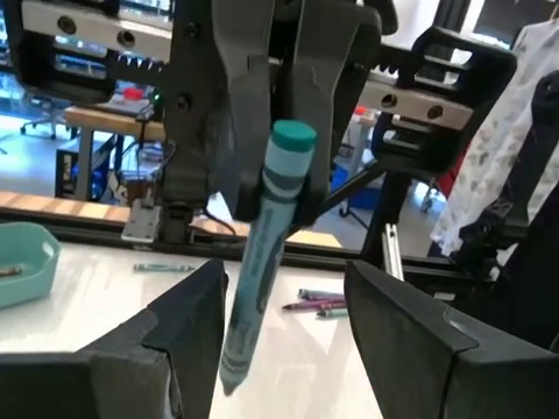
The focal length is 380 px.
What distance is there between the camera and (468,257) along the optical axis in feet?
2.559

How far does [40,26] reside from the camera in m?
0.149

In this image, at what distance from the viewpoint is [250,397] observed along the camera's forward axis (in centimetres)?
39.2

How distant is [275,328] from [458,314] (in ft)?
1.522

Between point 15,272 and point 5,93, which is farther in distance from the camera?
point 5,93

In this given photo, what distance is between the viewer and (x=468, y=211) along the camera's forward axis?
2.075 metres

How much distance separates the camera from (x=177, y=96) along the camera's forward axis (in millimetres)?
164

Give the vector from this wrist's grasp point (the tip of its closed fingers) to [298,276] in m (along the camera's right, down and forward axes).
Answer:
(0.030, 0.096, 0.549)

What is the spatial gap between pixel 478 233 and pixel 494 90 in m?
0.647

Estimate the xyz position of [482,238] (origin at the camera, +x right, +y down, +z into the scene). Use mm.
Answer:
(386, 55, 748)

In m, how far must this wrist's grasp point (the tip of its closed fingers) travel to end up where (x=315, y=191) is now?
0.033

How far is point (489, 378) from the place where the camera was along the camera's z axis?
5.3 centimetres

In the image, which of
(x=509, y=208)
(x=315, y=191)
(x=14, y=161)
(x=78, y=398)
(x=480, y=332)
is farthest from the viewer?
(x=14, y=161)

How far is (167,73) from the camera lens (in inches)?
6.41

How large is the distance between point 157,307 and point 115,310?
0.454 meters

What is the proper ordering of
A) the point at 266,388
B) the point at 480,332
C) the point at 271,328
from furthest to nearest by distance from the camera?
the point at 271,328
the point at 266,388
the point at 480,332

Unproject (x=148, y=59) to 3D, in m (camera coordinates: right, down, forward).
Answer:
(-0.060, -0.069, 0.168)

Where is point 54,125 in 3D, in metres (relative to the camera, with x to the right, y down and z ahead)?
(-2.345, -0.880, 3.740)

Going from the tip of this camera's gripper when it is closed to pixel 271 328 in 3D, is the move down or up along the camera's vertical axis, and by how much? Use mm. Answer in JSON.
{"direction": "down", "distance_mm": 142}

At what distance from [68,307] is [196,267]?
0.211m

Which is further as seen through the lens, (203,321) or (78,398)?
(203,321)

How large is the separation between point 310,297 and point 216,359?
1.714ft

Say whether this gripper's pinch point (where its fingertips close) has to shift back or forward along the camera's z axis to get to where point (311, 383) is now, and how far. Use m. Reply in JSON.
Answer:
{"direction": "forward", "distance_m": 0.325}

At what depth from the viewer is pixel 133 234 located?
2.016 ft

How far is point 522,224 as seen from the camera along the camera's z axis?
0.704 metres

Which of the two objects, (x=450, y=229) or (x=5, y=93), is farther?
(x=5, y=93)

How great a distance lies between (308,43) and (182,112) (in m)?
0.064
